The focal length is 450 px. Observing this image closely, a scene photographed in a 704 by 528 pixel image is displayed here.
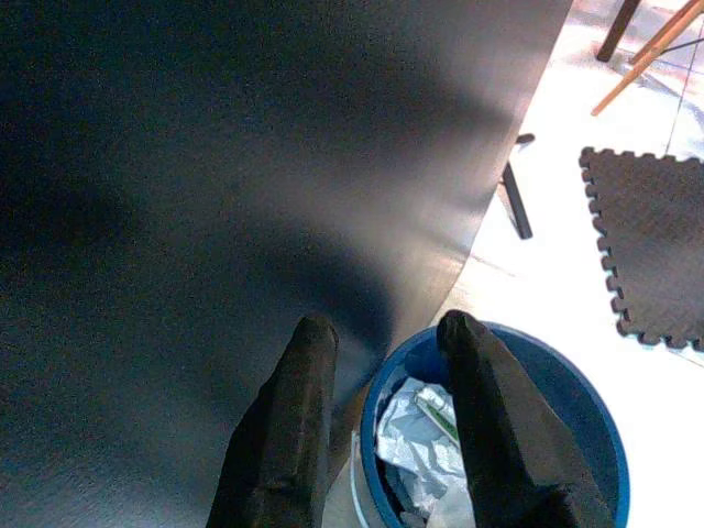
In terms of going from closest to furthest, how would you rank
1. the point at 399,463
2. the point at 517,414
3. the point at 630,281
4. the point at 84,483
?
the point at 517,414, the point at 84,483, the point at 399,463, the point at 630,281

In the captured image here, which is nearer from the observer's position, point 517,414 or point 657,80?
point 517,414

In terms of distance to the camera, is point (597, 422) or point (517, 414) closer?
point (517, 414)

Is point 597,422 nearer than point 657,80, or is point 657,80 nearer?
point 597,422

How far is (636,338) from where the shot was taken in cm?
82.0

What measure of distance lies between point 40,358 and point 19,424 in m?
0.02

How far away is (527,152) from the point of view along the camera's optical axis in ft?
3.53

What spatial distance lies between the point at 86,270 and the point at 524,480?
9.1cm

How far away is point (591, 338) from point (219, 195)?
0.85m

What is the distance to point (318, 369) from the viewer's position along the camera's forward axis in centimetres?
8.5

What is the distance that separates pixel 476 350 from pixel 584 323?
2.800ft

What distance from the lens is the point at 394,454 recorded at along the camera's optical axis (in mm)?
547

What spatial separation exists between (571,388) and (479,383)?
52.1 cm

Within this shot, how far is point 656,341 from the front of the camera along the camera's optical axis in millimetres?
812

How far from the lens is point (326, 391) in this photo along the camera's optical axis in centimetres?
8.4

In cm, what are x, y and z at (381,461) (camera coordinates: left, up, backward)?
(-3.5, -25.9, -58.0)

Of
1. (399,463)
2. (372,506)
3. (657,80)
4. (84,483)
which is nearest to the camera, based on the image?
(84,483)

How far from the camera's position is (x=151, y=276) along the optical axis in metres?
0.11

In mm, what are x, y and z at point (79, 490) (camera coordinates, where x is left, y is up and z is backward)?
(74, -61, -120)

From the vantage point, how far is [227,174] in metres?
0.12

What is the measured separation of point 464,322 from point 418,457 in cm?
51.8

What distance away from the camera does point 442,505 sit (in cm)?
54.4

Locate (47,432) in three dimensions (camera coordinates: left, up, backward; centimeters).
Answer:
(7.1, -3.9, -10.3)
